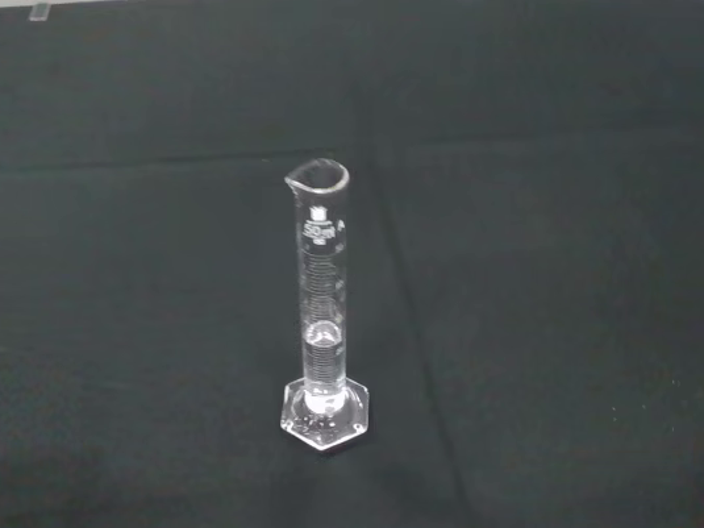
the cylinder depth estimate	462 millimeters
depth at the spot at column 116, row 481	497 millimeters
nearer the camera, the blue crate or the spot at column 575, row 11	No blue crate in view
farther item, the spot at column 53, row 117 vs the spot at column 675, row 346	The spot at column 53, row 117
